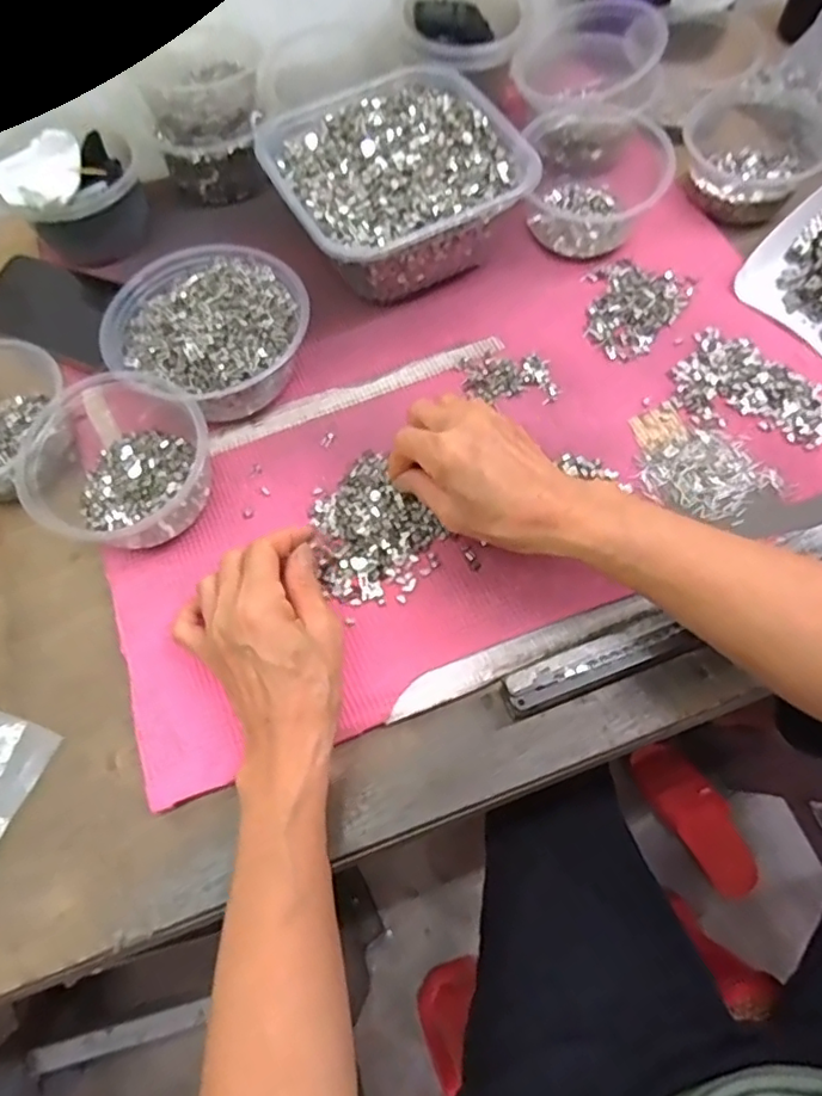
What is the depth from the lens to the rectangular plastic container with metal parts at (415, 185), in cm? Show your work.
Opposite edges: (349, 89), (470, 269)
Physical size across the line of sight ~ 17.0 cm
Size in pixels = sqrt((470 - 349)**2 + (269 - 89)**2) = 217 px
Focal length ~ 670 px
Distance from the camera = focal length * physical size / size in pixels = 670 * 17.0 / 217 = 52.5 cm
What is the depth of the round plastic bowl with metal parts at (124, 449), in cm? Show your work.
Opposite edges: (14, 464), (210, 462)
Physical size across the line of sight ~ 12.8 cm
Size in pixels = sqrt((210 - 14)**2 + (464 - 462)**2) = 196 px
Distance from the camera = focal length * physical size / size in pixels = 670 * 12.8 / 196 = 43.8 cm
